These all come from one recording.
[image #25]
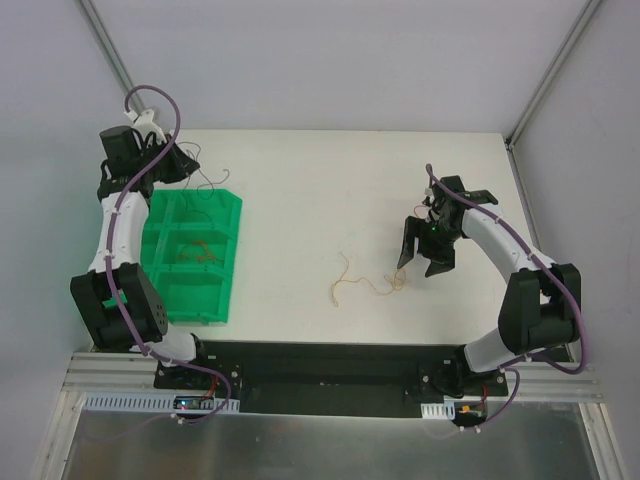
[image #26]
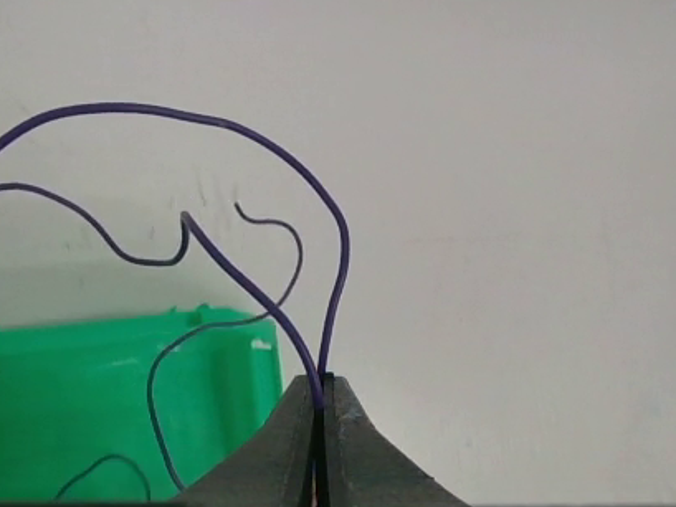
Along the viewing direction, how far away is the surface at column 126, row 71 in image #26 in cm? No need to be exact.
39 centimetres.
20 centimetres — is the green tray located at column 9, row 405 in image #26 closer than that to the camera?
No.
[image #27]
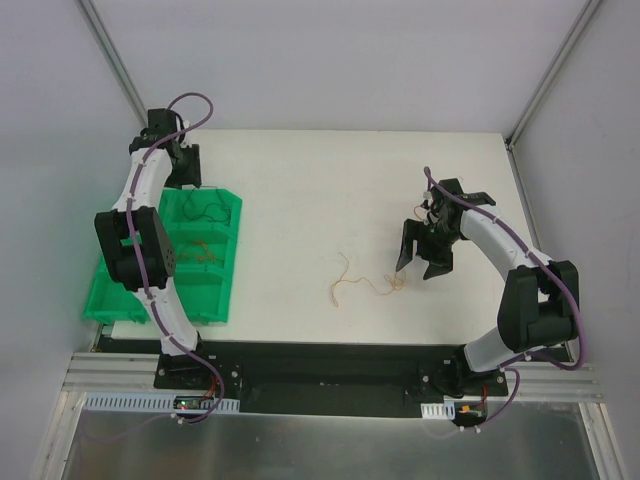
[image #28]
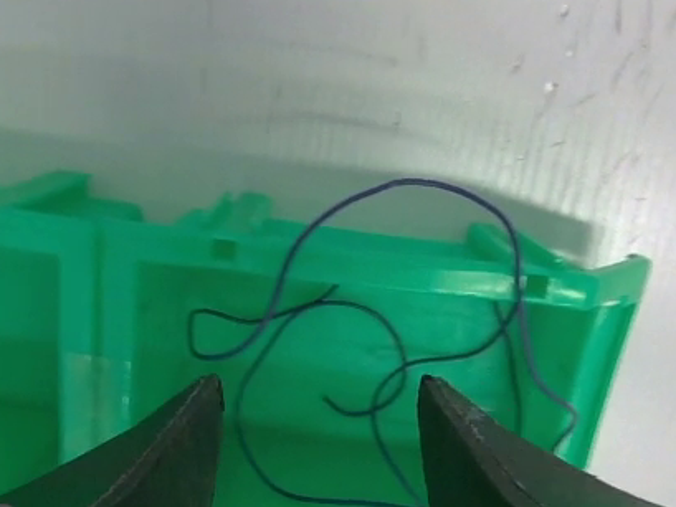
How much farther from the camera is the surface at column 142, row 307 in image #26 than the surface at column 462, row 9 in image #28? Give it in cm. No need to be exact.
11 centimetres.
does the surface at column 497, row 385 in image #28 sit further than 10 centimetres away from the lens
Yes.
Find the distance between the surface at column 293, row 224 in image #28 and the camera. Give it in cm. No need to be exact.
26 centimetres.
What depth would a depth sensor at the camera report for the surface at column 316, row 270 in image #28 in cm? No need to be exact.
19 centimetres.
